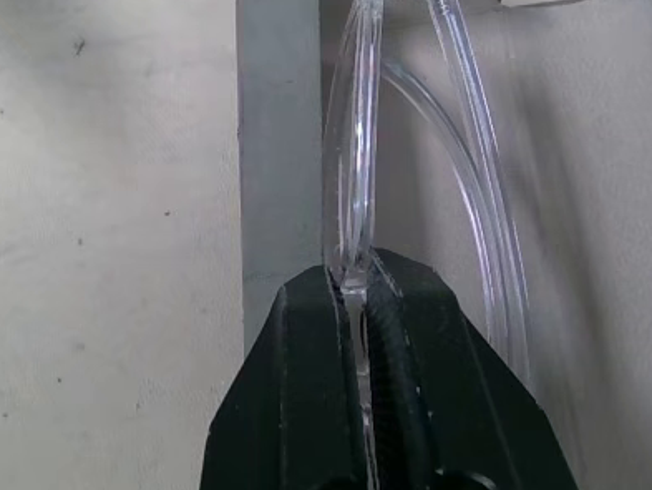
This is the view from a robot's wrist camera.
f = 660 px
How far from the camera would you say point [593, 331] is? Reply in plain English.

The depth of point [593, 331] is 12.7 centimetres.

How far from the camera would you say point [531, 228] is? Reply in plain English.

The depth of point [531, 228] is 12.8 centimetres.

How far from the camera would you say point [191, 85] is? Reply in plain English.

The depth of point [191, 85] is 15.2 centimetres.

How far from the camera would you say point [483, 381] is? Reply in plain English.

The depth of point [483, 381] is 6.8 centimetres.

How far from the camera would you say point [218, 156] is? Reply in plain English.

The depth of point [218, 156] is 14.6 centimetres.

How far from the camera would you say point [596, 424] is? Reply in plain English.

The depth of point [596, 424] is 12.2 centimetres.

